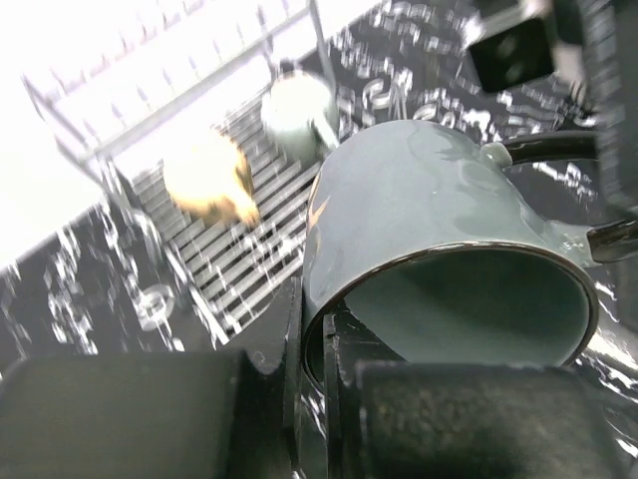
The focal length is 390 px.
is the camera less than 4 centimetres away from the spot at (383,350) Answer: no
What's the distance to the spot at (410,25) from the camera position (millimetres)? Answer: 690
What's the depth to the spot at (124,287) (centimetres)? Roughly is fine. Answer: 54
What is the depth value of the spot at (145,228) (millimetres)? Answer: 425
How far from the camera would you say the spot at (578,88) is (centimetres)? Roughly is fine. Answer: 52
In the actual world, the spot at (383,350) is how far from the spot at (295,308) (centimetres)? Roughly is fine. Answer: 4
